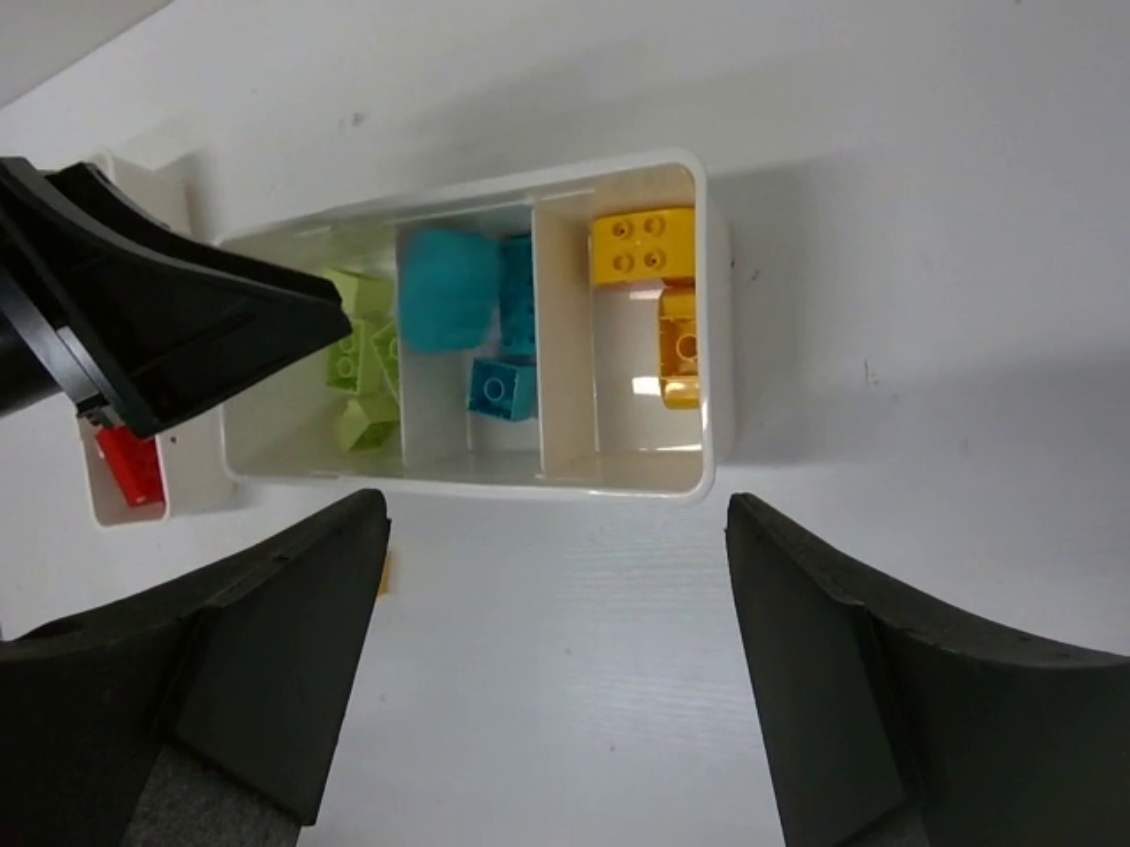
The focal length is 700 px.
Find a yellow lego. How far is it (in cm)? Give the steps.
Pixel: (645, 246)
Endpoints: (642, 213), (644, 280)
Apparent size = √((644 - 642)² + (280 - 213)²) = 67 px
Actual size ≈ 3.2 cm
Depth = focal length · actual size / apparent size = 700 · 3.2 / 67 = 33.4 cm
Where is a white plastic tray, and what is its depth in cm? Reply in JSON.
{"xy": [602, 440], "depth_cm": 39.3}
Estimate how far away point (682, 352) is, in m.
0.345
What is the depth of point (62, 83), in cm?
60.3
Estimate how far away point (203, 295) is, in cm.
25.6
